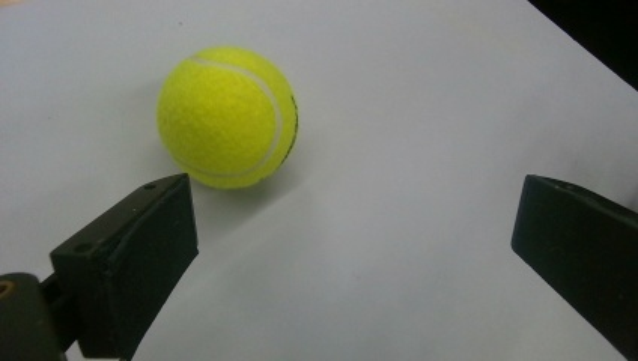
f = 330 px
The span of the ball near (226, 116) from edge to edge is 6 cm.
